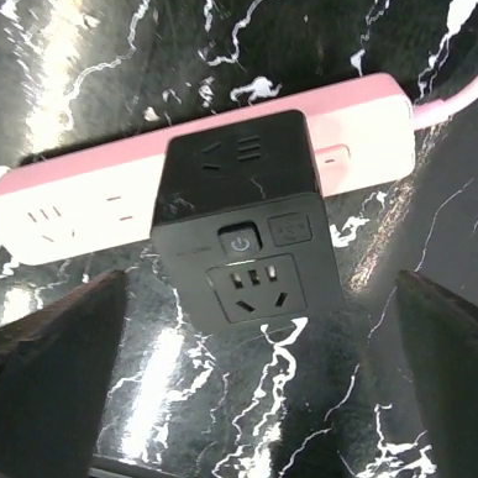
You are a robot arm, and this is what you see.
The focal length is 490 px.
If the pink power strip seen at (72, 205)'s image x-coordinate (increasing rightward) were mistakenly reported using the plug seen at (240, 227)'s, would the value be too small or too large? too large
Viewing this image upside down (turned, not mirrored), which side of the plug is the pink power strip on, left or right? right
